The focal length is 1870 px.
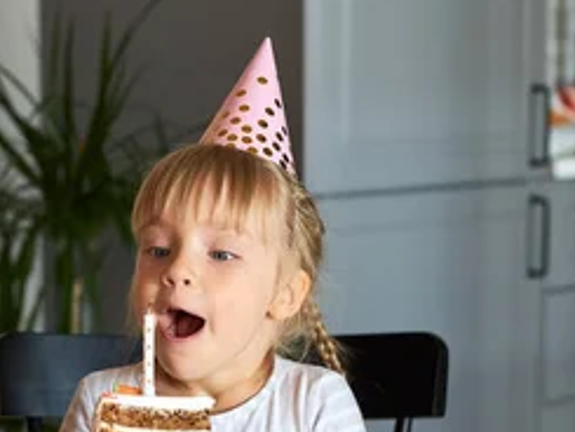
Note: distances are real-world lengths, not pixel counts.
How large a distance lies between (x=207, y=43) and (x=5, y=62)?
0.43 m

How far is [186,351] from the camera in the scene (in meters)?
1.71

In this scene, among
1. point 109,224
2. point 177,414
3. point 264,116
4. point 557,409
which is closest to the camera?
point 177,414

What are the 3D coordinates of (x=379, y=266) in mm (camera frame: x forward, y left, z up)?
(3464, -169, -93)

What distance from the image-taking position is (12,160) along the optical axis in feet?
10.6

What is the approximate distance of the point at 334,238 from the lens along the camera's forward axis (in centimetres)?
336

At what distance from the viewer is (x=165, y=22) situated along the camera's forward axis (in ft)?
11.4

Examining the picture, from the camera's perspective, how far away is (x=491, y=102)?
3.67 meters

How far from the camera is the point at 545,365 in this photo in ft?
12.6

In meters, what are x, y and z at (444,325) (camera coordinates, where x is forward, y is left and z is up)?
(3.60, -0.30, -0.21)

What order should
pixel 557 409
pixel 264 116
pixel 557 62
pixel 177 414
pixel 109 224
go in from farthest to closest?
pixel 557 62
pixel 557 409
pixel 109 224
pixel 264 116
pixel 177 414

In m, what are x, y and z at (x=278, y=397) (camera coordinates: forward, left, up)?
(1.81, 0.01, -0.18)

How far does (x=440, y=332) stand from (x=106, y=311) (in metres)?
0.64

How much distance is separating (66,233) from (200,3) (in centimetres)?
52

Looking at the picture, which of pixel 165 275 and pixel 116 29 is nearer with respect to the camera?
pixel 165 275

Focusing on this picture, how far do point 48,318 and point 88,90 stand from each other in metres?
0.44

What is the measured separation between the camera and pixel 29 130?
10.5 feet

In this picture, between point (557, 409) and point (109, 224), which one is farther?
point (557, 409)

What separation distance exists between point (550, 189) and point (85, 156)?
105cm

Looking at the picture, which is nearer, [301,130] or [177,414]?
[177,414]

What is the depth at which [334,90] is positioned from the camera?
3.34 m

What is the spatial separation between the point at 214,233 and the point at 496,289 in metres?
2.03

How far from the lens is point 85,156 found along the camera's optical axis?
322 cm
